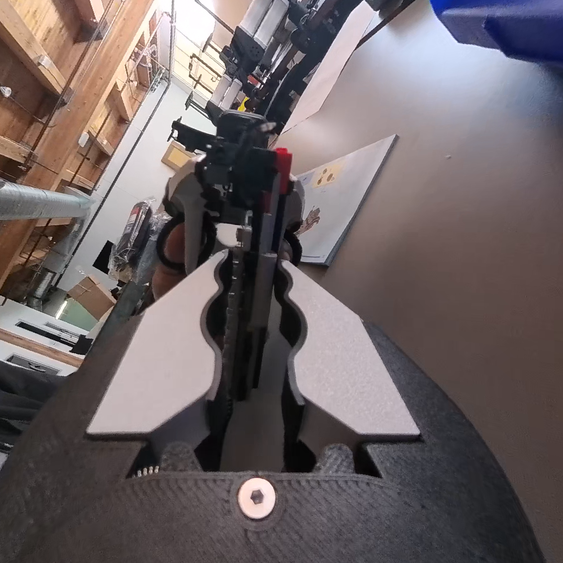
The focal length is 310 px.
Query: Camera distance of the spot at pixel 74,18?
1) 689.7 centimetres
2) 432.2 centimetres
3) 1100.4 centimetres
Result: 2)
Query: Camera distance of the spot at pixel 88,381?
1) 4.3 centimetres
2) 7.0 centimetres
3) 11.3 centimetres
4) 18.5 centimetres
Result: 2)
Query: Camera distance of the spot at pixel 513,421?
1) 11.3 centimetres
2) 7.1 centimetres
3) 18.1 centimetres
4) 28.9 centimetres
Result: 1)
